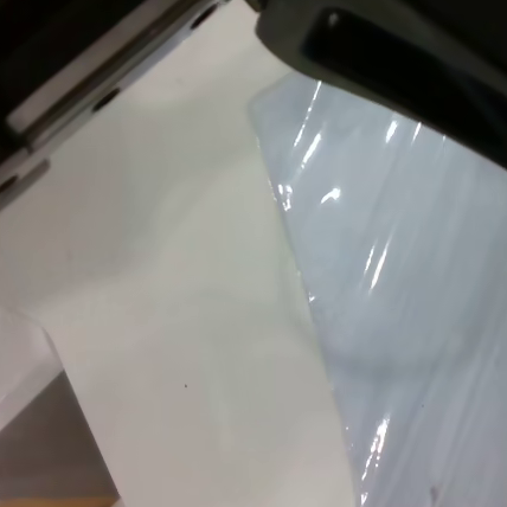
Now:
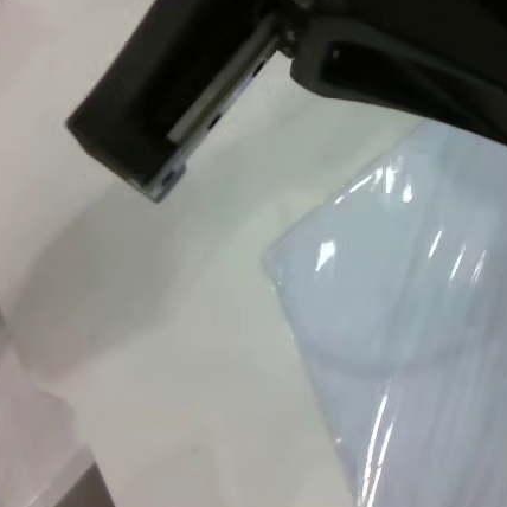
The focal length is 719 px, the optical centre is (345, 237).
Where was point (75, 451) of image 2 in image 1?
[33, 365]
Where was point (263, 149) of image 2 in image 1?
[271, 62]
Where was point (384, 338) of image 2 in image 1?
[405, 280]
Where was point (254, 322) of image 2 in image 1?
[255, 253]
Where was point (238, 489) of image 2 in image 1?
[234, 429]
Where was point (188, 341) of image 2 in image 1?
[181, 268]
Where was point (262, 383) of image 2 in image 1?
[263, 318]
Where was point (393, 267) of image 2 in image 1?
[419, 204]
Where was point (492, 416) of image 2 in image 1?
out of view
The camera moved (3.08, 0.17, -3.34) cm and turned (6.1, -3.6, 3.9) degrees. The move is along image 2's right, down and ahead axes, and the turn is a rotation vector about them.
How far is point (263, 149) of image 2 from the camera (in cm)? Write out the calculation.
Match in image 1: (271, 62)
Lens distortion: small
With the camera's turn undone = (271, 62) rotated by (-6.1, 3.6, -3.9) degrees = (309, 146)
Parallax in x = 309 − 263 = 46 px
Pixels from centre = 309 − 345 = -36 px
Depth = (focal length × move right − pixels from centre × move ahead) ÷ parallax = (719 × 3.08 − (-36) × (-3.34)) ÷ 46 = (2214.52 − 120.24) ÷ 46 = 2094.28 ÷ 46 = 45.5 cm
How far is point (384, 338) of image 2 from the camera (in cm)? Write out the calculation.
Match in image 1: (405, 280)
Lens distortion: small
With the camera's turn undone = (405, 280) rotated by (-6.1, 3.6, -3.9) degrees = (457, 352)
Parallax in x = 457 − 384 = 73 px
Pixels from centre = 457 − 345 = 112 px
Depth = (focal length × move right − pixels from centre × move ahead) ÷ parallax = (719 × 3.08 − 112 × (-3.34)) ÷ 73 = (2214.52 − (-374.08)) ÷ 73 = 2588.6 ÷ 73 = 35.5 cm
